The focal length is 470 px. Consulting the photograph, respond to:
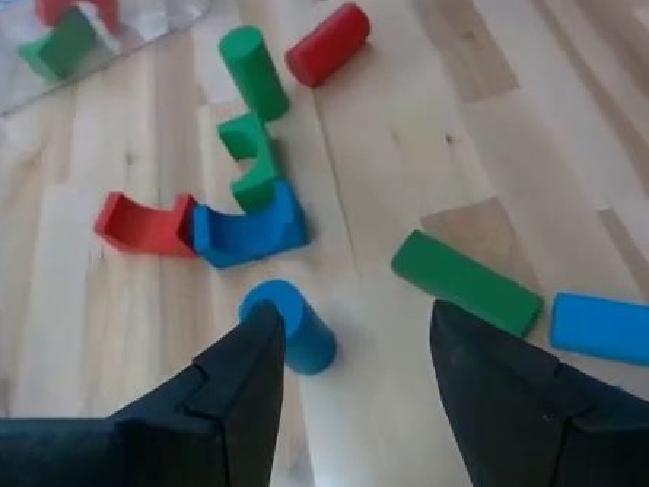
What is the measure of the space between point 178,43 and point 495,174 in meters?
0.294

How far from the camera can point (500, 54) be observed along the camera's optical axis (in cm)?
32.3

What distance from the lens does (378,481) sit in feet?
0.715

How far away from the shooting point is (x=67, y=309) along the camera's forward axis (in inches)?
11.84

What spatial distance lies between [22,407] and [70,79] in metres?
0.285

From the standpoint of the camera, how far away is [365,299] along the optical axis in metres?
0.262

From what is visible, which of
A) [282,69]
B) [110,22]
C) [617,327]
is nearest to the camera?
[617,327]

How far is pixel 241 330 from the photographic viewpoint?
89 mm

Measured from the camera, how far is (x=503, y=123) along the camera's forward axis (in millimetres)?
296

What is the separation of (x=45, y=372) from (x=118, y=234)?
0.095m

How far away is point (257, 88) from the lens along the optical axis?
312 mm

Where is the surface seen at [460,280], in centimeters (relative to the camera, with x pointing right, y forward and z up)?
(6.8, 24.1, -1.9)

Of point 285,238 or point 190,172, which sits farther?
point 190,172

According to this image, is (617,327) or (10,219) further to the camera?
(10,219)

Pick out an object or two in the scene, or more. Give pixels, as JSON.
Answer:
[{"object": "blue cylinder", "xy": [289, 325]}]

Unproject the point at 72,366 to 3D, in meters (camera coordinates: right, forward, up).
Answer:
(-0.153, 0.281, -0.075)

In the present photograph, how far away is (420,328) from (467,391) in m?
0.163

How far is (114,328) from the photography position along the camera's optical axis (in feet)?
0.941
